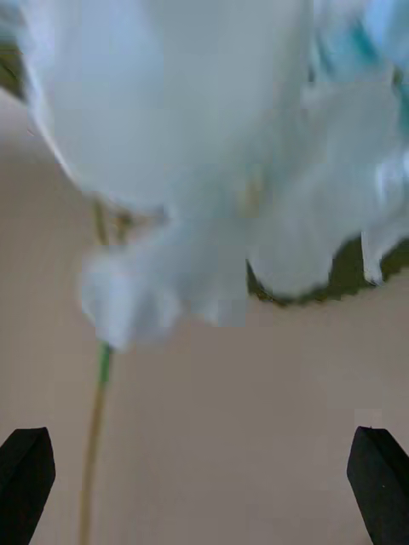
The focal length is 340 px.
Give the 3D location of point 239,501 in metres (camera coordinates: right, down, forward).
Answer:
(0.015, 0.096, 0.138)

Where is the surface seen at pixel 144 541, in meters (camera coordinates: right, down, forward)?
(-0.025, 0.114, 0.140)

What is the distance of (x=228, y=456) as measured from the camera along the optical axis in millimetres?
138

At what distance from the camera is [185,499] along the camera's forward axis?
0.139 m

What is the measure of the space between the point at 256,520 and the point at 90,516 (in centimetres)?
7.0

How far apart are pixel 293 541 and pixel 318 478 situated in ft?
0.095

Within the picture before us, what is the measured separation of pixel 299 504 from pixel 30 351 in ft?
0.425

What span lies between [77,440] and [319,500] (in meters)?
0.104

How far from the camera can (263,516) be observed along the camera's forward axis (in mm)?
138

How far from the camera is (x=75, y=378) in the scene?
0.139 metres

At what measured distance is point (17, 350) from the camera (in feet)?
0.457

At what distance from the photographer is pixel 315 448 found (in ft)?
0.450

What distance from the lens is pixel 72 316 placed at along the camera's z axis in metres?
0.139

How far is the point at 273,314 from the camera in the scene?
136 mm

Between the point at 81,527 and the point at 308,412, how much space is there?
4.24 inches

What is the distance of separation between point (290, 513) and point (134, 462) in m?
0.069

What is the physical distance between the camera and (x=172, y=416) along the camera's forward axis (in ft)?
0.454

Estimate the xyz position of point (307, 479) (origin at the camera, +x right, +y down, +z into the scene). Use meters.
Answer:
(0.043, 0.086, 0.137)
